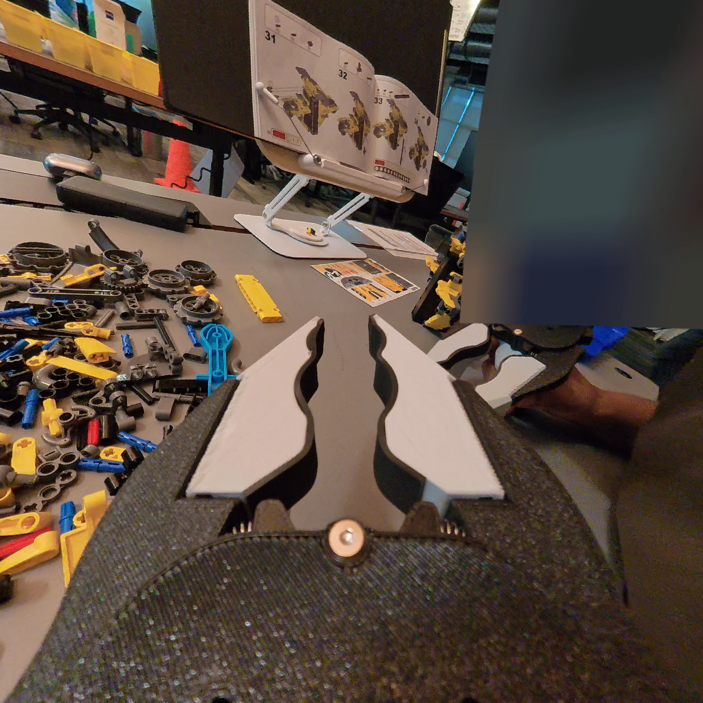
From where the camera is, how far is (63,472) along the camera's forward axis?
142mm

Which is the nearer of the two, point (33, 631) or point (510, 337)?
point (33, 631)

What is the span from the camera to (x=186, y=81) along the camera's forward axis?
280mm

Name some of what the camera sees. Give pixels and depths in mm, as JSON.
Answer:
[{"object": "yellow panel", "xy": [257, 298], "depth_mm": 323}]

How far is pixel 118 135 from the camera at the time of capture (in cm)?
342.7

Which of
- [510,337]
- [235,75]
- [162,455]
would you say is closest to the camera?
[162,455]

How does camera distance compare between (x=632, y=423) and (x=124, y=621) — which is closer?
(x=124, y=621)

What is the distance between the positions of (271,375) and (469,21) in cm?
274.7

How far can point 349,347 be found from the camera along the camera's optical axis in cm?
32.6

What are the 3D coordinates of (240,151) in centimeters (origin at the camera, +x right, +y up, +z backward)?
(-153.1, 277.1, -407.6)

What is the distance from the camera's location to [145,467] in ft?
0.222

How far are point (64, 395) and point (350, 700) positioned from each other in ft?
0.712

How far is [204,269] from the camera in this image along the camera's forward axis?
32.4cm

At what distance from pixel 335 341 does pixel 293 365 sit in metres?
0.224

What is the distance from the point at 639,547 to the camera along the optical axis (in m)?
0.216

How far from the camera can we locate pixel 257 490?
0.209 ft

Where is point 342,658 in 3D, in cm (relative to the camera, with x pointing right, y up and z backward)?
(-0.1, -4.1, -4.0)

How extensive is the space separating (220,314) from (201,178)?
2.327 metres
